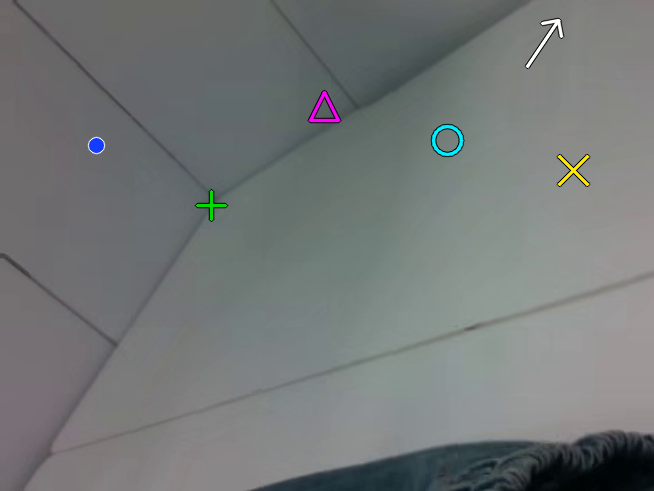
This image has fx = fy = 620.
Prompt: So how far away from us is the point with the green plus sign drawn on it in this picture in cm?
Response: 123.5

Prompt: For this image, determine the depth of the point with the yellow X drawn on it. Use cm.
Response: 49.5

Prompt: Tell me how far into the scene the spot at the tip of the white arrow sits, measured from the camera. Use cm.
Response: 73.1

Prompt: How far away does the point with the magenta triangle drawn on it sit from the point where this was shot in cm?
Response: 104.3

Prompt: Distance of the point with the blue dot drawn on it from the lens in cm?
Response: 108.7

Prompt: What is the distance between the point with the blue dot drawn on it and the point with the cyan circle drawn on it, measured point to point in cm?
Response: 66.6

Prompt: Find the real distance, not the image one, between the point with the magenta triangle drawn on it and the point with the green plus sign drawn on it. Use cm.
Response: 33.6

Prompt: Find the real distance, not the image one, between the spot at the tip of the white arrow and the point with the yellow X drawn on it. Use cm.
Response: 32.0

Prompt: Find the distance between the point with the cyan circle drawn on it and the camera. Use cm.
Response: 70.3

